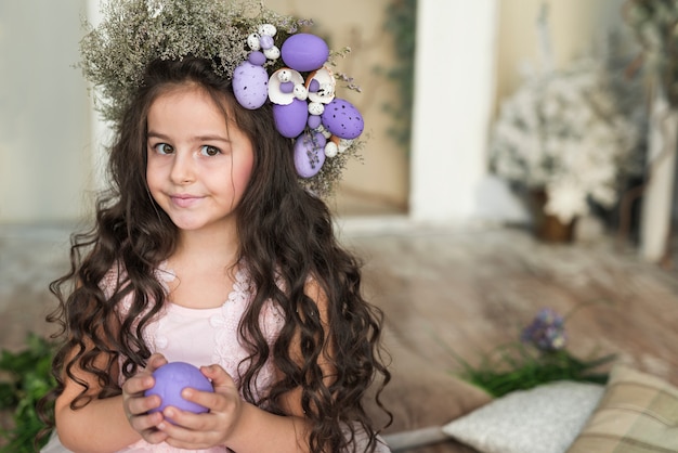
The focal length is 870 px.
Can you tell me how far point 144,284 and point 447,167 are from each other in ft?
11.3

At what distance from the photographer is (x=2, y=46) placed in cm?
415

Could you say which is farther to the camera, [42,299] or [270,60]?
[42,299]

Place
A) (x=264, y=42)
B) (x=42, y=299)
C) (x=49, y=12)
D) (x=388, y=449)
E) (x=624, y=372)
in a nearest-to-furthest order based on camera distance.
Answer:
(x=264, y=42), (x=388, y=449), (x=624, y=372), (x=42, y=299), (x=49, y=12)

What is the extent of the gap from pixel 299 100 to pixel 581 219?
3.74 metres

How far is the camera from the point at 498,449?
85.6 inches

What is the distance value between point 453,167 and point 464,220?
316 mm

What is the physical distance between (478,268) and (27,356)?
2.22 meters

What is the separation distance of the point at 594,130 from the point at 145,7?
11.0 ft

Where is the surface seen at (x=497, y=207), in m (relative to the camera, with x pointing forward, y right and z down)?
(4.97, 0.91, -0.11)

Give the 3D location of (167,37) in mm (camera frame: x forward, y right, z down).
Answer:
(1492, -295, -325)

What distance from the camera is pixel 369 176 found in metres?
4.82

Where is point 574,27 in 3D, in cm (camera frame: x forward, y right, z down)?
(490, 133, -112)

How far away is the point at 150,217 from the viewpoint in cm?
166

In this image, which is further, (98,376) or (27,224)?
(27,224)

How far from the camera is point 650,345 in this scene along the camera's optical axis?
10.2 ft

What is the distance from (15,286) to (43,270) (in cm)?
24

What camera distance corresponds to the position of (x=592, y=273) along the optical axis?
4047 mm

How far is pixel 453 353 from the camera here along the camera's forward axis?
297cm

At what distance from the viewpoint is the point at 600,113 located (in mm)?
4523

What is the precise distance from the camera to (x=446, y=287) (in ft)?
12.5

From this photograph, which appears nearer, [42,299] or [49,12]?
[42,299]

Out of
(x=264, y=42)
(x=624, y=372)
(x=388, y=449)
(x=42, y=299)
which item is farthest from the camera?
(x=42, y=299)
